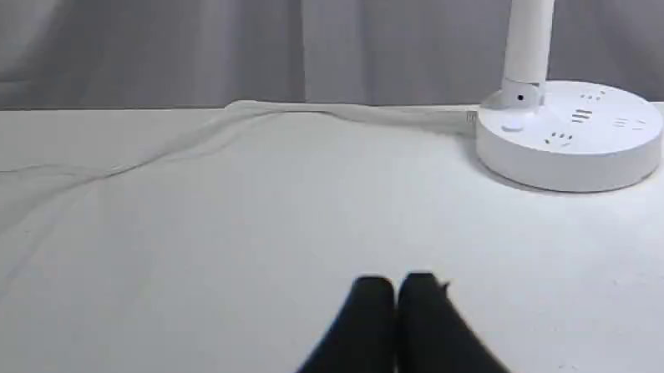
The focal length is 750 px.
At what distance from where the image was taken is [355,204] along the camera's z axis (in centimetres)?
55.5

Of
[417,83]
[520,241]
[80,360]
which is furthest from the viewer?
[417,83]

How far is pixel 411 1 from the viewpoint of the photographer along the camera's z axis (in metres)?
1.39

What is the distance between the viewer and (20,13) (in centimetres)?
157.7

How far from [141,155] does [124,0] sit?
960 millimetres

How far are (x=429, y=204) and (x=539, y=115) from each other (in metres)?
0.13

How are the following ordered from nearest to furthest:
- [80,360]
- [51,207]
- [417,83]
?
[80,360] < [51,207] < [417,83]

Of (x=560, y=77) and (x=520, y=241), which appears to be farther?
(x=560, y=77)

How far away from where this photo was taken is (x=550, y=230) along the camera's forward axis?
50.8 cm

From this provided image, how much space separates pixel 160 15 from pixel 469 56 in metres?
0.61

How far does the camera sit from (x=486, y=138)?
23.11 inches

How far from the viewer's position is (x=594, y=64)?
1454 mm

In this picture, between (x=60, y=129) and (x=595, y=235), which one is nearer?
(x=595, y=235)

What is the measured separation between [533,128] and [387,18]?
0.88m

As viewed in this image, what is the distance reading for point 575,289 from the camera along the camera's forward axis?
451 millimetres

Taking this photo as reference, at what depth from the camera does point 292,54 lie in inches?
58.17

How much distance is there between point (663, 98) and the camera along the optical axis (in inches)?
57.92

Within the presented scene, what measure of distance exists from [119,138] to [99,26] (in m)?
0.95

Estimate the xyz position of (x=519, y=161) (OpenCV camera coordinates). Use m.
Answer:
(0.141, -0.019, 0.559)

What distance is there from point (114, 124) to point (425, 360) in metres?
0.67

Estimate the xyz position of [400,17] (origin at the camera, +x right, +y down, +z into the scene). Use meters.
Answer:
(0.129, -0.321, 1.402)

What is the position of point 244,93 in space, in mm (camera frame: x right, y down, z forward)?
(-178, -191, 1539)

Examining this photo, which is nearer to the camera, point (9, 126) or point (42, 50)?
point (9, 126)
